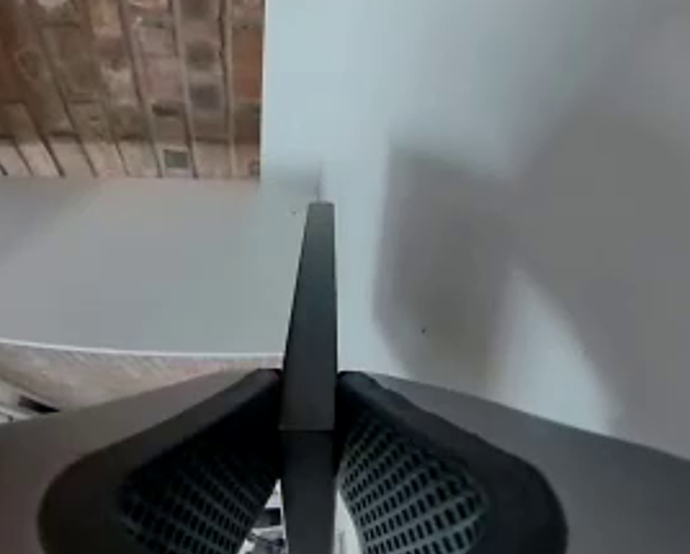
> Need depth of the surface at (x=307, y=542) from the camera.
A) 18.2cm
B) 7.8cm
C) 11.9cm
C
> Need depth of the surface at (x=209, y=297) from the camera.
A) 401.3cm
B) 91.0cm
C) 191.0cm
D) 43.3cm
D
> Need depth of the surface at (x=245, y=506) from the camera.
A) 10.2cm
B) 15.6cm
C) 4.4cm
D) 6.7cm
A
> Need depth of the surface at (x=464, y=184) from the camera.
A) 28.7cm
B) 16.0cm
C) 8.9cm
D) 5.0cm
B
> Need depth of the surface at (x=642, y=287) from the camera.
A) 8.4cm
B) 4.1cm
A
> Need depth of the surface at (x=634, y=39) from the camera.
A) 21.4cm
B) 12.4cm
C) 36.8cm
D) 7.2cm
D
